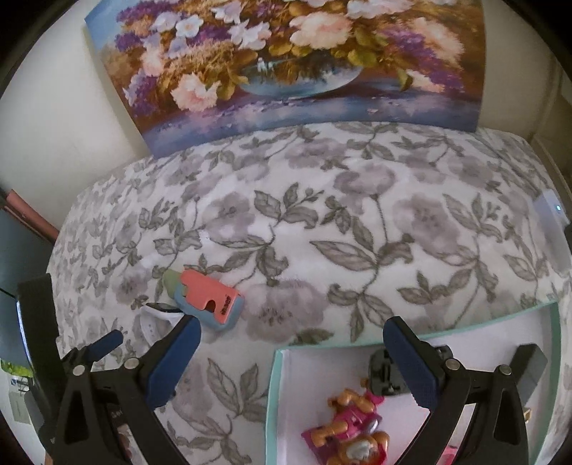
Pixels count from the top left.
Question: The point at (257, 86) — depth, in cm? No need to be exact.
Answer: approx. 24 centimetres

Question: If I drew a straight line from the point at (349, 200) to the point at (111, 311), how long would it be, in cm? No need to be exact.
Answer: approx. 35 centimetres

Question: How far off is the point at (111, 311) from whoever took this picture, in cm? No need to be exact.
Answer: approx. 23 centimetres

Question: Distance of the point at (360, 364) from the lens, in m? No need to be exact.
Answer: approx. 0.15 metres

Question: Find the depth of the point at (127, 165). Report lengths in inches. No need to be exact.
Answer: approx. 16 inches

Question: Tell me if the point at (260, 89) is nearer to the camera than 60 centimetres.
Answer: yes

